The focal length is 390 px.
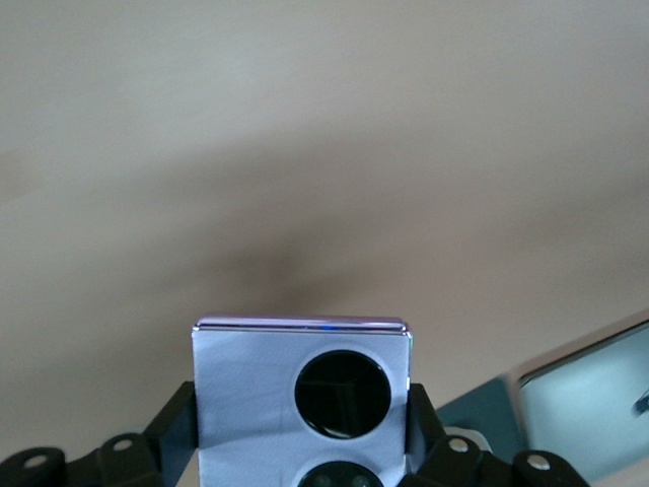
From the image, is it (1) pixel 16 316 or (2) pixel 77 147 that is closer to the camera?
(2) pixel 77 147

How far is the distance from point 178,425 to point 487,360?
14.80 inches

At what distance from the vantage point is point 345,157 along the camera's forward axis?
325mm

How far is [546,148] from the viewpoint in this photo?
36.2cm

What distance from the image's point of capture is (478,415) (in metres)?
0.445

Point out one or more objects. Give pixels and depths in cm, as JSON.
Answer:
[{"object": "phone", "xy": [301, 397], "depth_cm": 12.8}, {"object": "laptop", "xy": [593, 390], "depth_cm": 46.4}]

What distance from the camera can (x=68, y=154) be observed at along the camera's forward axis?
281 millimetres

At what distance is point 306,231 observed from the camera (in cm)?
33.8

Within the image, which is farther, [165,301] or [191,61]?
[165,301]

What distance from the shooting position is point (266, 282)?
344mm

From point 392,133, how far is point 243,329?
247 millimetres

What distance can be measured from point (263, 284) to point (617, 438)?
1.654 feet

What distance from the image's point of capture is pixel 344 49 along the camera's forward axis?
299 millimetres

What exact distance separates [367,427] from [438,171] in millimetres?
265

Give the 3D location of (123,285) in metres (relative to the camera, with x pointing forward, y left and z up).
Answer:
(0.319, 0.167, -0.031)

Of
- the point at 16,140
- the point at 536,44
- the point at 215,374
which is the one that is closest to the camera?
the point at 215,374

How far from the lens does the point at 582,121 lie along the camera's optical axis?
361 millimetres

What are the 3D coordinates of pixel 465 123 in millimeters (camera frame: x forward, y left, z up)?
(338, -119, 107)
